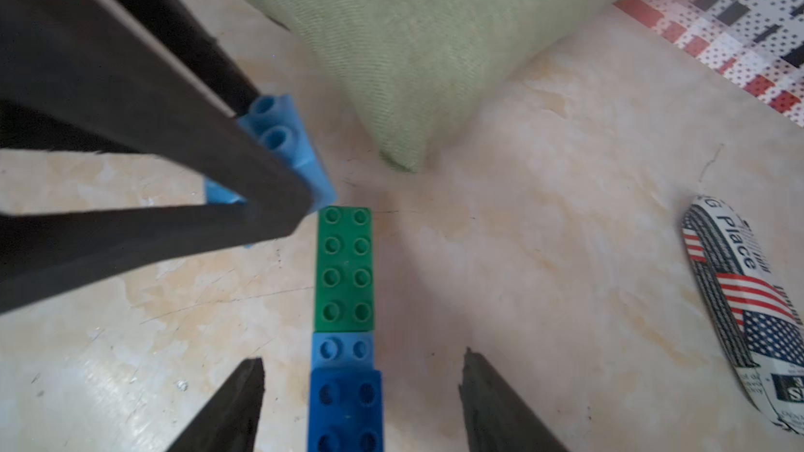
Horizontally, the light blue brick located at (338, 348) is offset from the gripper to the left.
Taken left-right from the claw, the blue block located at (344, 421) is located 0.007 meters left.
For the fingers to line up with the green block located at (344, 296), the hand should shift 0.009 meters left.
The approach-axis offset between the TCP and the green block located at (344, 296) is 0.071 meters.
